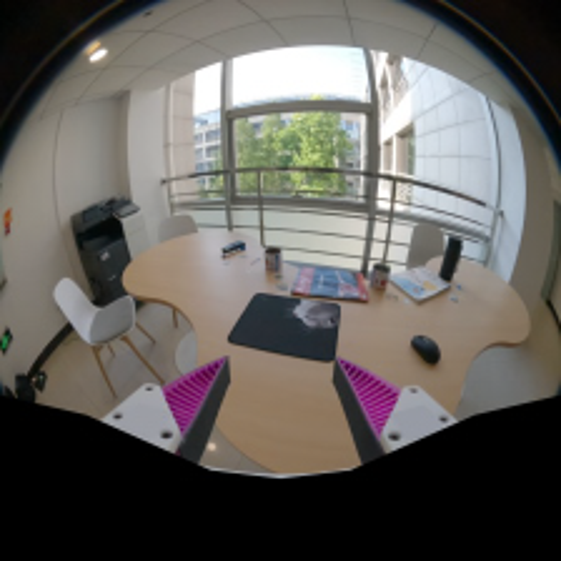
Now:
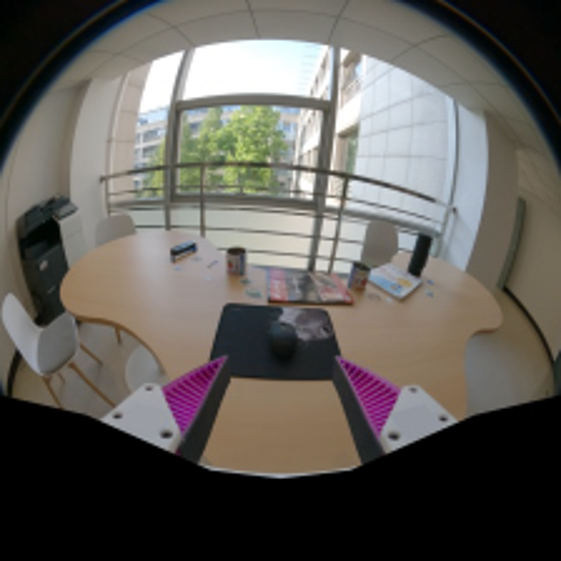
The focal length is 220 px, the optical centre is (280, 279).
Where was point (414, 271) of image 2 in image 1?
[445, 276]
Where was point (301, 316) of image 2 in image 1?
[315, 308]
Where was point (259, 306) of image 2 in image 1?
[281, 297]
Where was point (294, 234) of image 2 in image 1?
[349, 236]
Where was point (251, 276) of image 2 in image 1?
[285, 272]
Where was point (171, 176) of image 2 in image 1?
[231, 180]
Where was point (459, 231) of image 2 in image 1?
[506, 236]
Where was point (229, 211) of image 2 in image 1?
[286, 213]
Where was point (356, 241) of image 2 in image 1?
[404, 244]
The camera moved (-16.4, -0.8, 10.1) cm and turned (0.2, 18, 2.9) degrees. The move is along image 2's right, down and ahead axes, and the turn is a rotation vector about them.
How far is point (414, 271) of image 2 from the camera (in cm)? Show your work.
Same point in image 1: (445, 276)
Lens distortion: too large to triangulate
Depth by eye ≈ 92.9 cm
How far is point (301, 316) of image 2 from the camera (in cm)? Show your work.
Same point in image 1: (315, 308)
Lens distortion: small
Corrected for the turn = (315, 308) rotated by (-0.2, -18, -2.9) degrees = (247, 309)
Parallax in x = 247 - 301 = -54 px
Pixels from centre = 247 - 280 = -33 px
Depth = (focal length · move right - pixels from centre · move ahead) / parallax = (220 · (-16.4) - (-33) · 10.1) / (-54) = (-3608 - (-333.3)) / (-54) = -3274.7 / (-54) = 60.6 cm
